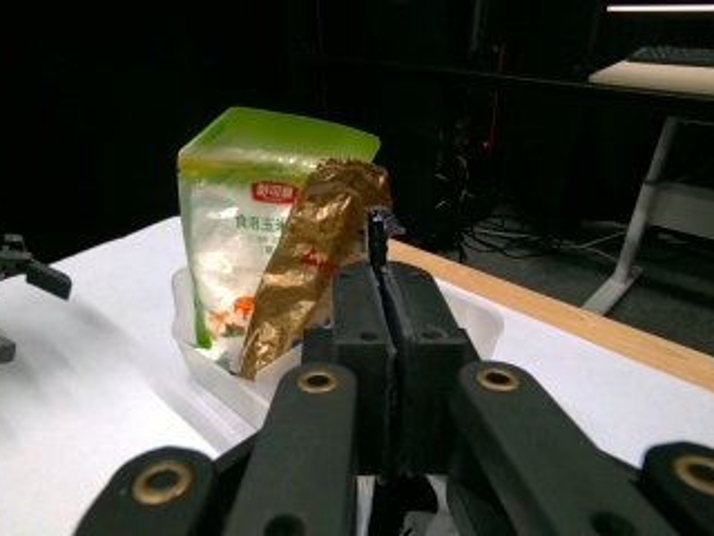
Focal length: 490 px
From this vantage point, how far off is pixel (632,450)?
~34.8 cm

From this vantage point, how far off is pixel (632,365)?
~42.2 cm

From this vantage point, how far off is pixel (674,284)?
~171.1 cm

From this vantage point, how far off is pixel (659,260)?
~185.5 cm

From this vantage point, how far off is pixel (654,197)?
~153.4 cm

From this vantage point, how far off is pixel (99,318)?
~47.8 cm

